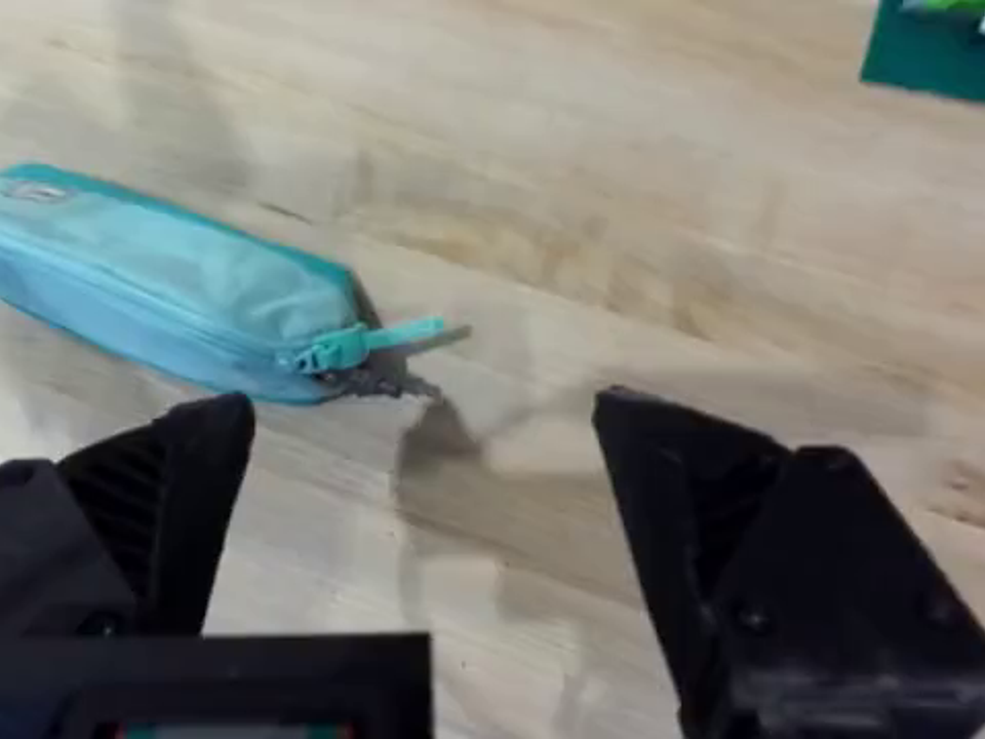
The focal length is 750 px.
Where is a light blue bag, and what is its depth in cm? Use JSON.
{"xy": [220, 306], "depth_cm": 32.7}
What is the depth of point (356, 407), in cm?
39.8
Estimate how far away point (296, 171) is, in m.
0.412
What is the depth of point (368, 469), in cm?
39.5
